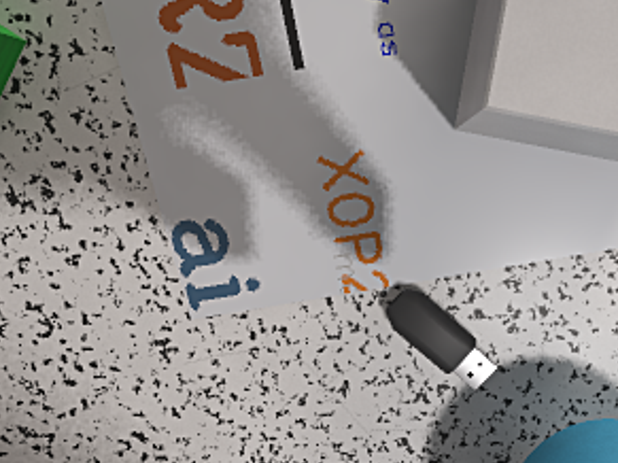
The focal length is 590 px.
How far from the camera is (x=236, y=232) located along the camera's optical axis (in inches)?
8.50

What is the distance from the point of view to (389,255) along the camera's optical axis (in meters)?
0.208

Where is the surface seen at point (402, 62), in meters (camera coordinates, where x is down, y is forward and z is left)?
(-0.054, 0.202, -0.031)

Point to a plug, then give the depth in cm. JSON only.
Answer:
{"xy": [438, 336], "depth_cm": 19.9}

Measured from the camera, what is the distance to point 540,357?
20.4cm

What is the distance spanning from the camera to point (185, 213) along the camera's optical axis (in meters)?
0.218

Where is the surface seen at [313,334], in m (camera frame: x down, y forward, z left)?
(0.038, 0.216, -0.002)

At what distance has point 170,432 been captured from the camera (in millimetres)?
229

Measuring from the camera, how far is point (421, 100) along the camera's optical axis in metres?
0.202

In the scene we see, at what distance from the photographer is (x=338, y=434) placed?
0.719ft

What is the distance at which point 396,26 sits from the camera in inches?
7.90
